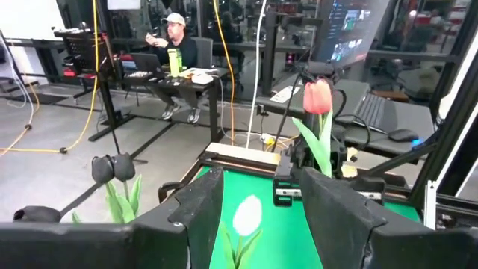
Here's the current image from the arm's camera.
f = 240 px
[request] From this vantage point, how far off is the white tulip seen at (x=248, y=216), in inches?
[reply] Roughly 11.8 inches from the viewpoint.
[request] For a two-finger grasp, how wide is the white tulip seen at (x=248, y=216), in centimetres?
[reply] Close to 3.3 centimetres.
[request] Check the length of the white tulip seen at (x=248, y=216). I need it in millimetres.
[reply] It measures roughly 48 millimetres.
